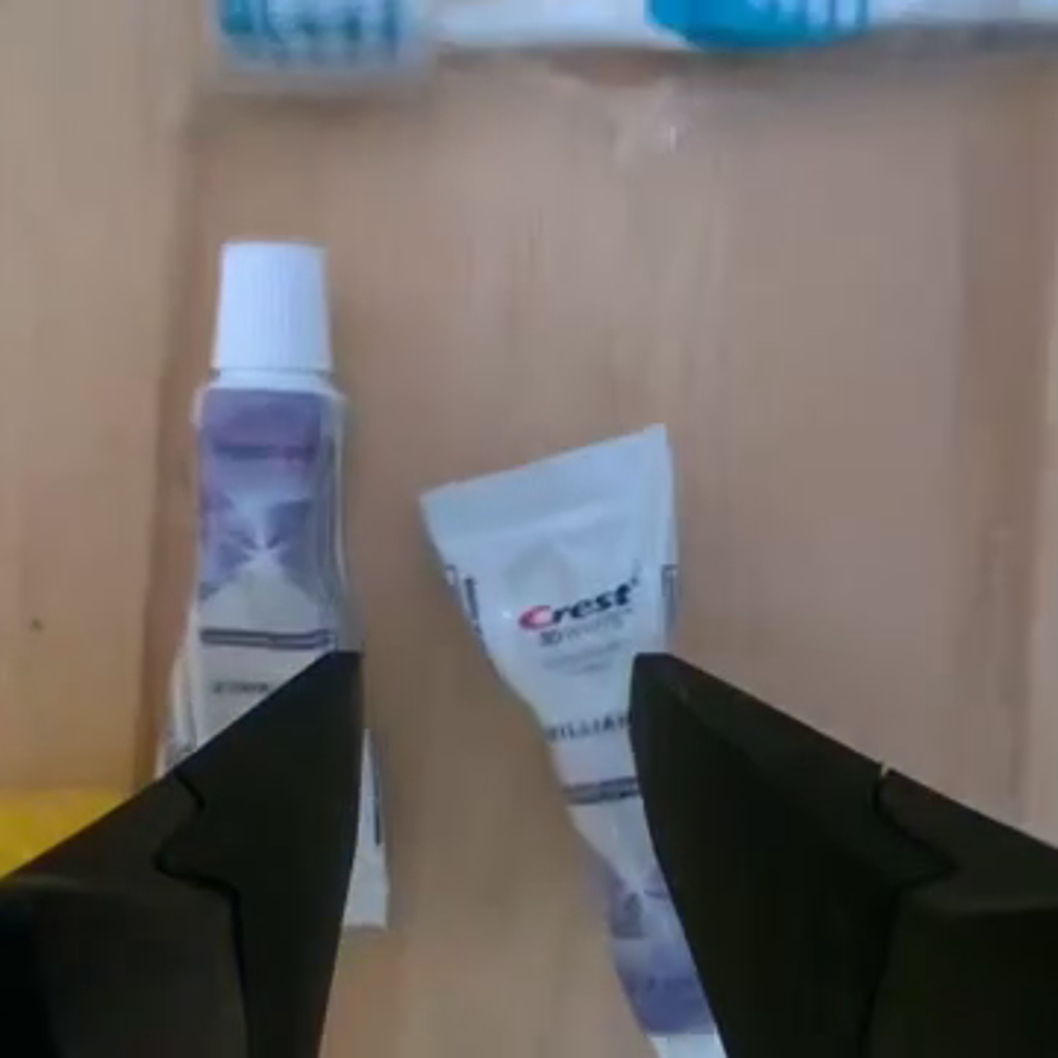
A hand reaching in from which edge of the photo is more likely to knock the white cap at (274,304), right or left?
Left
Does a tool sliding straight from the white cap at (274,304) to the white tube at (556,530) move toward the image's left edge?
No
